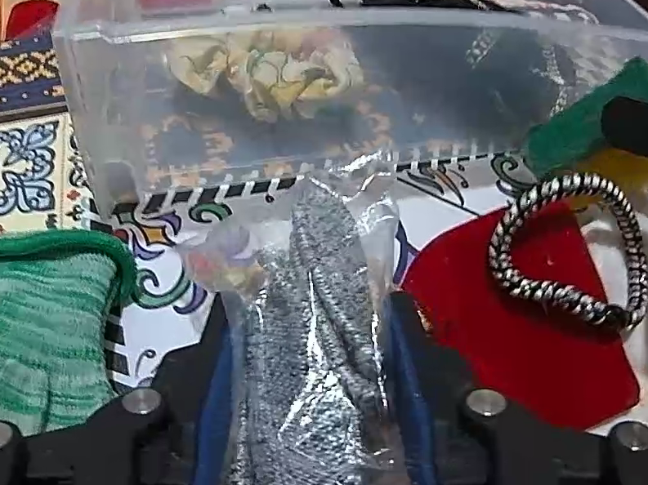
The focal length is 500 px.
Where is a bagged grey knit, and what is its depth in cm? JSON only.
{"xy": [308, 356], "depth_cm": 10.3}
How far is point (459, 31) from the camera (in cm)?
15.4
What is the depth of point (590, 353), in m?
0.129
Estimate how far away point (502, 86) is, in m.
0.183
